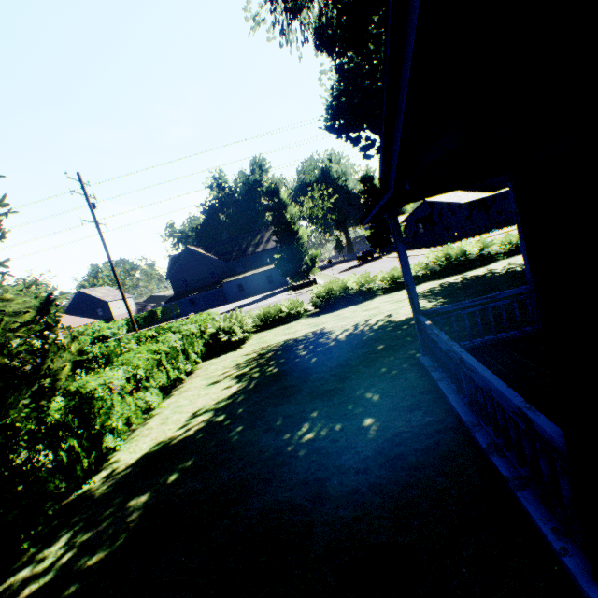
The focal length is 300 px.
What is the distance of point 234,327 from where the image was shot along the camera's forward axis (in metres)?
14.8

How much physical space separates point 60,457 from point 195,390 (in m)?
4.68

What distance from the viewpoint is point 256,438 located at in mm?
5918

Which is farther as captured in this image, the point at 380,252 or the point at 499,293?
the point at 380,252

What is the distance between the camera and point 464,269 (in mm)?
17078

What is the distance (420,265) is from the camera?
17.1 meters

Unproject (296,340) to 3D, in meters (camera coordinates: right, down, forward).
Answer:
(-0.10, 1.74, 12.50)

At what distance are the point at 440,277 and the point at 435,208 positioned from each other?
105ft

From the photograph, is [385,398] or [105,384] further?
[105,384]

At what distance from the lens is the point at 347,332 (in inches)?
453

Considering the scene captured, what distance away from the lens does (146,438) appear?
24.3ft

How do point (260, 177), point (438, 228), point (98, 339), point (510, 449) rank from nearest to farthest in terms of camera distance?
point (510, 449) → point (98, 339) → point (438, 228) → point (260, 177)

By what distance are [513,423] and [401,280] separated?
14.3 m

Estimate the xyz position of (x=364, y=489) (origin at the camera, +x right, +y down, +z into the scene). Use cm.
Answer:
(86, 250, 393)

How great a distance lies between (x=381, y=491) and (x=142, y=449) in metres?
5.67

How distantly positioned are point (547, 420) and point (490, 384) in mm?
880

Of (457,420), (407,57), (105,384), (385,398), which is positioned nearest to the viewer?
(407,57)

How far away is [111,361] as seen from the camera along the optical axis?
17.6 meters

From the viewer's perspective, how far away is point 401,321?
423 inches

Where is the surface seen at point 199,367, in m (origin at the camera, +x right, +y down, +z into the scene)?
(-4.27, 2.94, 12.82)

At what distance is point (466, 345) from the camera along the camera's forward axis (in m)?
6.82

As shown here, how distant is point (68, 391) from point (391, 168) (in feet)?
25.9

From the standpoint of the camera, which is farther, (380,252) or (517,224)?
(380,252)
